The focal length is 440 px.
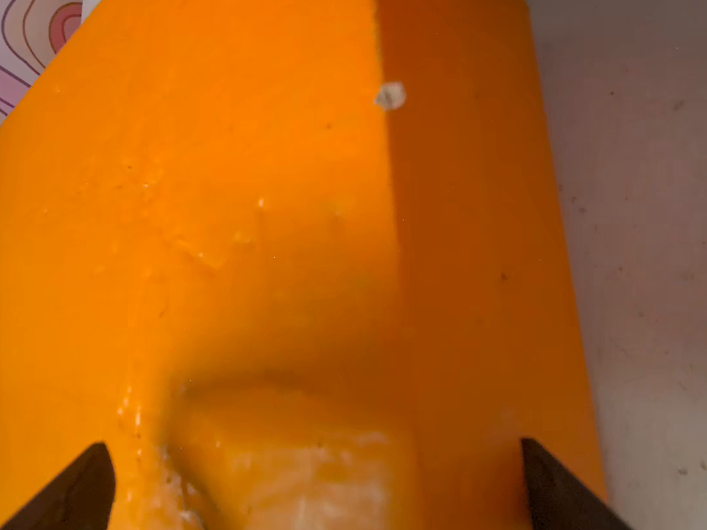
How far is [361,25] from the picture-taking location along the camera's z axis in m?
0.074

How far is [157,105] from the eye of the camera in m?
0.114

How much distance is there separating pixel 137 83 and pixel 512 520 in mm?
138

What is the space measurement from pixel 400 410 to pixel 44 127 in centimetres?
18.5

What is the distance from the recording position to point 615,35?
16.3 centimetres

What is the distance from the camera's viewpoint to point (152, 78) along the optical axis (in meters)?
0.116

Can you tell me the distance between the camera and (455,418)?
0.269 feet

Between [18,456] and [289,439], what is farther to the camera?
[18,456]

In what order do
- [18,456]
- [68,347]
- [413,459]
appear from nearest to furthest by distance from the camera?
[413,459]
[68,347]
[18,456]

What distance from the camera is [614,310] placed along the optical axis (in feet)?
0.547

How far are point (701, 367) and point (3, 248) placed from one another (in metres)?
0.288

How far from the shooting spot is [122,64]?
0.420 feet

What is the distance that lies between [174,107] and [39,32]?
652 millimetres

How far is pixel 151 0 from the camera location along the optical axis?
11.8 centimetres

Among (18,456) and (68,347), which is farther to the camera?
(18,456)

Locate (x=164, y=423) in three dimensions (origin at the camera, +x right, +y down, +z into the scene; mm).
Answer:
(-48, 37, 111)

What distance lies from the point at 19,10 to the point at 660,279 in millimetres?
748

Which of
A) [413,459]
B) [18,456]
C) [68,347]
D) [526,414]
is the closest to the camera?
[413,459]

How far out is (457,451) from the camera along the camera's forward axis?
8.1 centimetres

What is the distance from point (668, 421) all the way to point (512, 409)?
0.092m

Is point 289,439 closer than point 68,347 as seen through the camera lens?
Yes

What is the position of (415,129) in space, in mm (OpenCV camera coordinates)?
(11, -23, 79)

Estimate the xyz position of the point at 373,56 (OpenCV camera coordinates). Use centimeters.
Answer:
(0.3, -3.4, 7.3)
